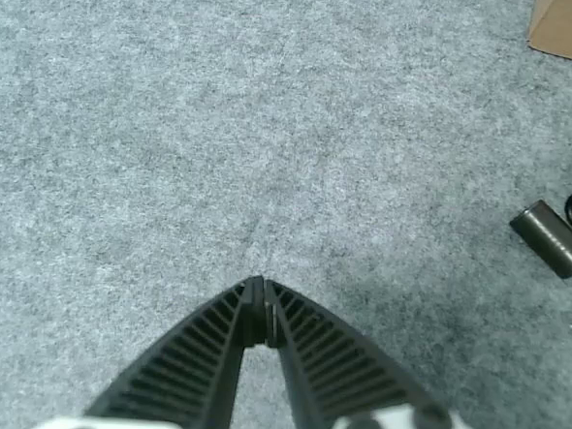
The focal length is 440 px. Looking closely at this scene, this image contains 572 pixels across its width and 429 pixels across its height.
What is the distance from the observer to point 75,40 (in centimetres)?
26.1

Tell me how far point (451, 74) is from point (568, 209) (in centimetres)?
9.4

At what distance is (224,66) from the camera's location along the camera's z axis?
0.250 metres

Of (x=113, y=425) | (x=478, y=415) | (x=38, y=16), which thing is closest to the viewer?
(x=113, y=425)

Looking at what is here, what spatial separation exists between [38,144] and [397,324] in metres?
0.205

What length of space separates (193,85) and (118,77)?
43 millimetres

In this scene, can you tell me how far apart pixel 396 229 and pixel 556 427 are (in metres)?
0.105

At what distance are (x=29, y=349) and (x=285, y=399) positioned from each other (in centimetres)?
11.6

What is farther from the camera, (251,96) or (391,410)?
(251,96)

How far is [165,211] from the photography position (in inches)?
8.61

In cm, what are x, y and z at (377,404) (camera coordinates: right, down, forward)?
(1.7, 3.4, 7.9)

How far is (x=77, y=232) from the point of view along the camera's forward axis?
0.710 ft

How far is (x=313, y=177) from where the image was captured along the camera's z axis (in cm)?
22.2

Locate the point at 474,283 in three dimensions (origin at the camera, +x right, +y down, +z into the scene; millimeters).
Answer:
(87, 32, 201)

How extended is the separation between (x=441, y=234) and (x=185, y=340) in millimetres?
148

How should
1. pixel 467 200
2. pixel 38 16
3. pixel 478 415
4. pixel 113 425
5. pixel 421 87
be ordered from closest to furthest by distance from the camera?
1. pixel 113 425
2. pixel 478 415
3. pixel 467 200
4. pixel 421 87
5. pixel 38 16

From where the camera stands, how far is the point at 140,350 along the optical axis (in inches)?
7.66

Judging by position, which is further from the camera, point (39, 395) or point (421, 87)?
point (421, 87)

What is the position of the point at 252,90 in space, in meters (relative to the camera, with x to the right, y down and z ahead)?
(-0.019, -0.069, 0.243)

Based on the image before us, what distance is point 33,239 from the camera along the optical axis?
0.708 feet

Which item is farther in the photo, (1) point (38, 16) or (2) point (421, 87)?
(1) point (38, 16)

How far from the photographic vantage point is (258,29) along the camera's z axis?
0.851ft

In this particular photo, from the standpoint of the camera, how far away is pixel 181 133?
0.235 m
